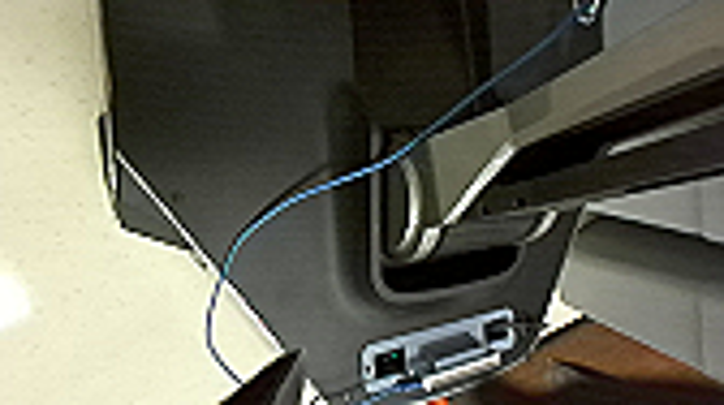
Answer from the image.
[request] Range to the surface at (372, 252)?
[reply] about 38.7cm
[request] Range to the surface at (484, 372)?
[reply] about 52.4cm
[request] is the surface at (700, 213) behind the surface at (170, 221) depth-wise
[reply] yes
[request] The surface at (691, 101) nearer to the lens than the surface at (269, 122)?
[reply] yes
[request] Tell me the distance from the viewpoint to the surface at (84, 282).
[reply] about 61.9cm
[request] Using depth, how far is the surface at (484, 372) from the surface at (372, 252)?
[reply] about 27.3cm
